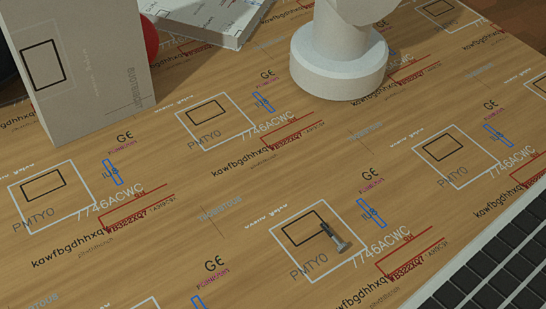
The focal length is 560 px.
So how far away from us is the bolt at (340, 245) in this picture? 41.7 centimeters.
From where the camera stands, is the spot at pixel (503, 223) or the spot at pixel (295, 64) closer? The spot at pixel (503, 223).
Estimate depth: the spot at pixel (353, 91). 51.9 centimeters.
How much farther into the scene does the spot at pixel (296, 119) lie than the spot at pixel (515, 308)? 13.6 centimeters.
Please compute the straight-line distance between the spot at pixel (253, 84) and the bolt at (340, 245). 20.0 centimeters.
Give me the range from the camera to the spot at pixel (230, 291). 40.0 centimeters.
